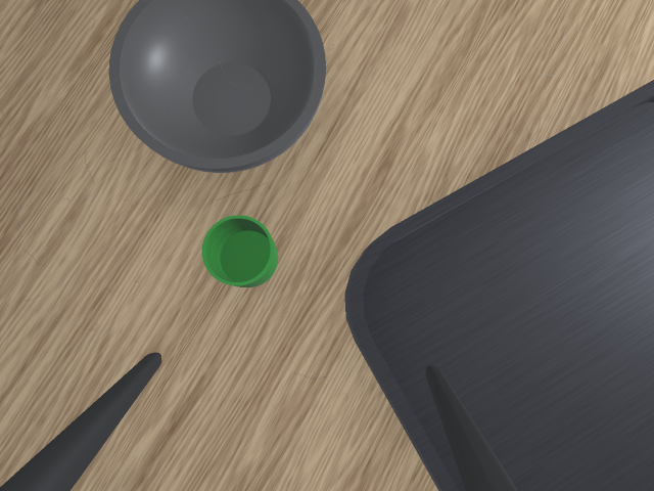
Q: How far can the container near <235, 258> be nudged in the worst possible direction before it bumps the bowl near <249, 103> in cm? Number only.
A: 2
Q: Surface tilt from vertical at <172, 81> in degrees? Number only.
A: 53
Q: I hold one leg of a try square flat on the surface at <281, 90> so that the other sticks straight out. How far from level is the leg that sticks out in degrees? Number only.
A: 58
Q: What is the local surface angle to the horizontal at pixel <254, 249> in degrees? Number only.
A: 0
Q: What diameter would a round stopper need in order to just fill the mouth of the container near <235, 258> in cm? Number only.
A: 3
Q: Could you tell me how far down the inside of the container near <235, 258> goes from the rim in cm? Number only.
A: 3
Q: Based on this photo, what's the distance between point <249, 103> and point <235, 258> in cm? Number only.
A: 9
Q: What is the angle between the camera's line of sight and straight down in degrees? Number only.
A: 8
